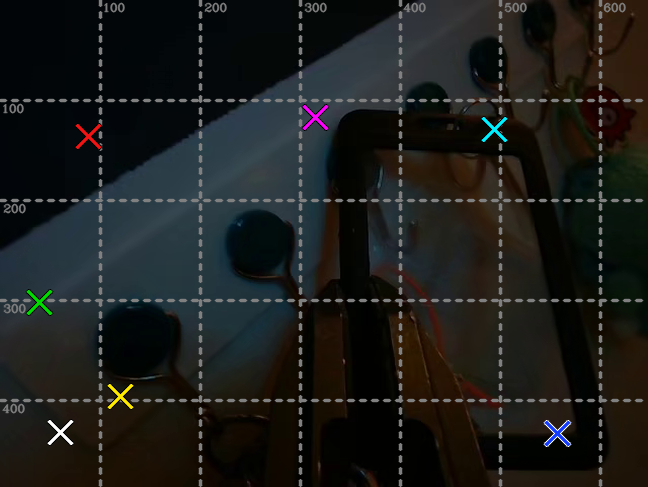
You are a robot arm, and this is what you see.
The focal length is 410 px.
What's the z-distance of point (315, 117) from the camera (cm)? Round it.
approximately 14 cm

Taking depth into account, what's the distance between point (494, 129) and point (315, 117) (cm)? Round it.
approximately 6 cm

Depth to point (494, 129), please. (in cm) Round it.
approximately 14 cm

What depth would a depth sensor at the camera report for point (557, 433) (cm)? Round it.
approximately 11 cm

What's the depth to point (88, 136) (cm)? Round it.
approximately 11 cm

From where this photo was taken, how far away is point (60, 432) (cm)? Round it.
approximately 10 cm

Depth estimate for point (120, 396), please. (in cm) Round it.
approximately 10 cm

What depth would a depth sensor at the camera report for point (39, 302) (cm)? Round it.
approximately 10 cm

